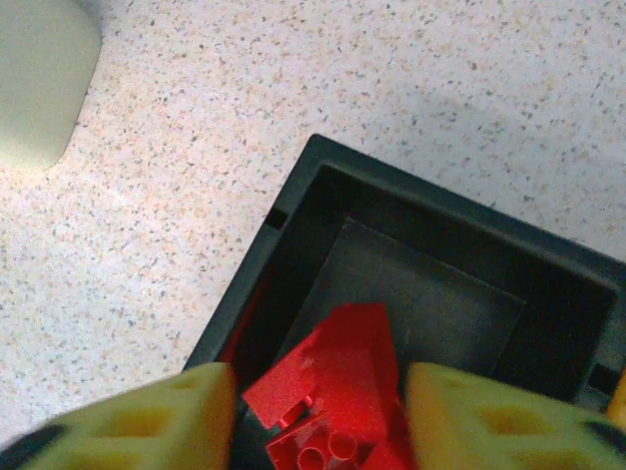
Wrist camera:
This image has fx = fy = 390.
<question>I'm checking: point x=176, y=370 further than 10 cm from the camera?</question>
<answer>Yes</answer>
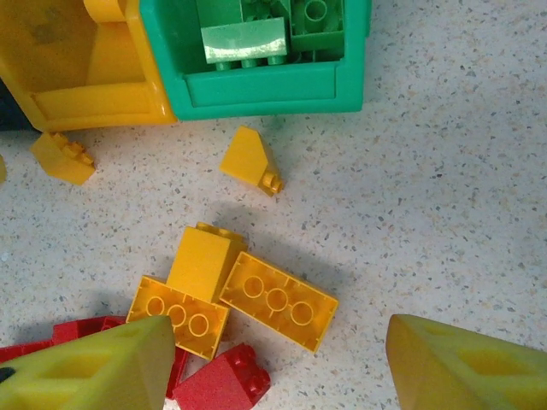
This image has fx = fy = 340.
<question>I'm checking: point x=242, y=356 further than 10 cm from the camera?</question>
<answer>Yes</answer>
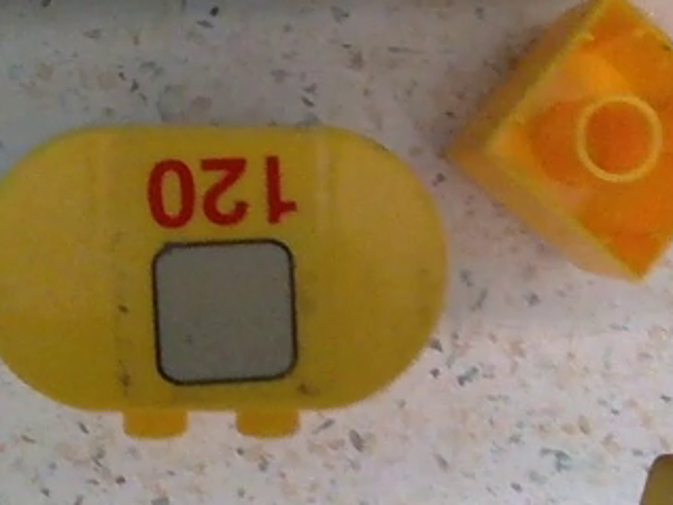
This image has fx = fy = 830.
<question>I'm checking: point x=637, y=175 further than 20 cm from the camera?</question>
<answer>No</answer>
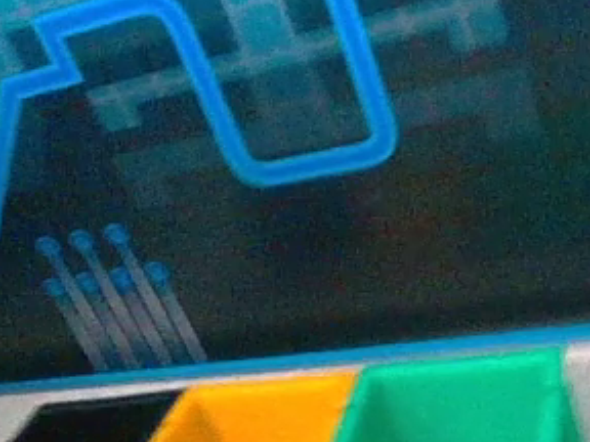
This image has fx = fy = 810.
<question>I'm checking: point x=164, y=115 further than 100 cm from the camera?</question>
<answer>No</answer>
